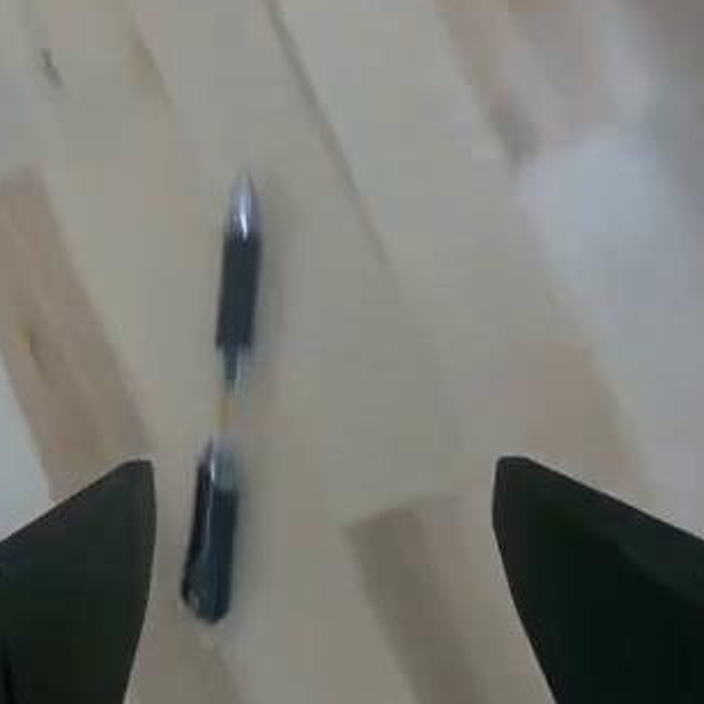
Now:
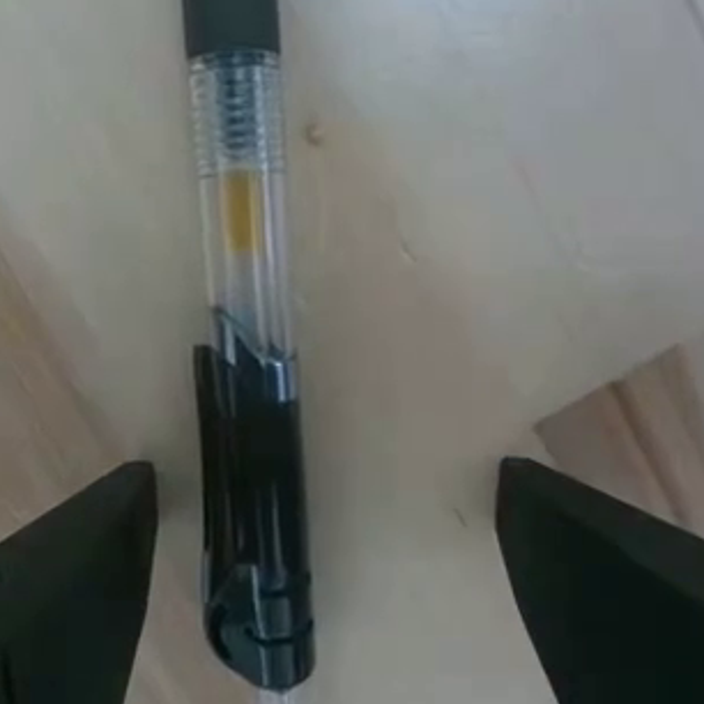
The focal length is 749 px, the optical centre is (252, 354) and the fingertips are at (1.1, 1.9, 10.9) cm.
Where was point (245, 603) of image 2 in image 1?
[196, 578]
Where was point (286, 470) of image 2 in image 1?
[226, 520]
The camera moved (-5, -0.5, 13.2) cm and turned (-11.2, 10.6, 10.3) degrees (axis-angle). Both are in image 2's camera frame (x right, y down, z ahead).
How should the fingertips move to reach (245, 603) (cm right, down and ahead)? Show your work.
In image 1: (196, 578)
Lens distortion: small
Without the rotation = (196, 578) rotated by (11.2, -10.6, -10.3) degrees = (87, 448)
Parallax in x = 87 − 245 = -158 px
Pixels from centre = 87 − 252 = -165 px
Depth = (focal length × move right − pixels from centre × move ahead) / parallax = (749 × (-5) − (-165) × 13.2) / (-158) = (-3745 − (-2178)) / (-158) = -1567 / (-158) = 9.9 cm
Right of the camera = (x − centre x) × depth / focal length = (245 − 252) × 9.9 / 749 = -0.1 cm
Down from the camera = (y − centre y) × depth / focal length = (603 − 354) × 9.9 / 749 = 3.3 cm
Offset = (right, down, depth) − fingertips = (-0.1, 3.3, 9.9) − (1.1, 1.9, 10.9) = (-1.2, 1.4, -1.0) cm
Would the fingertips close on that exact spot? yes
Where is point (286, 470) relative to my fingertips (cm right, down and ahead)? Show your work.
In image 1: (226, 520)
Lens distortion: small
Without the rotation = (226, 520) rotated by (11.2, -10.6, -10.3) degrees = (105, 388)
Parallax in x = 105 − 286 = -181 px
Pixels from centre = 105 − 252 = -147 px
Depth = (focal length × move right − pixels from centre × move ahead) / parallax = (749 × (-5) − (-147) × 13.2) / (-181) = (-3745 − (-1940.4)) / (-181) = -1804.6 / (-181) = 10.0 cm
Right of the camera = (x − centre x) × depth / focal length = (286 − 252) × 10.0 / 749 = 0.5 cm
Down from the camera = (y − centre y) × depth / focal length = (470 − 354) × 10.0 / 749 = 1.5 cm
Offset = (right, down, depth) − fingertips = (0.5, 1.5, 10.0) − (1.1, 1.9, 10.9) = (-0.6, -0.4, -0.9) cm
Would the fingertips close on that exact spot? yes
